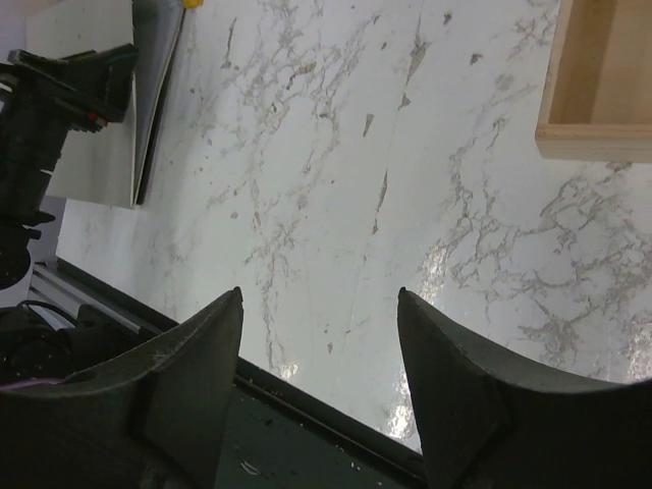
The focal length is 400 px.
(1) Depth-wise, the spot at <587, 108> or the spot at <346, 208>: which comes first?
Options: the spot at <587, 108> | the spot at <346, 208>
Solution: the spot at <587, 108>
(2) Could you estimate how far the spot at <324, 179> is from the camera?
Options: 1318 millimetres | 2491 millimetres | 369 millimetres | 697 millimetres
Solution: 369 millimetres
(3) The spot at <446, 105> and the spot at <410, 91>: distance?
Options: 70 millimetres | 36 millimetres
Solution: 36 millimetres
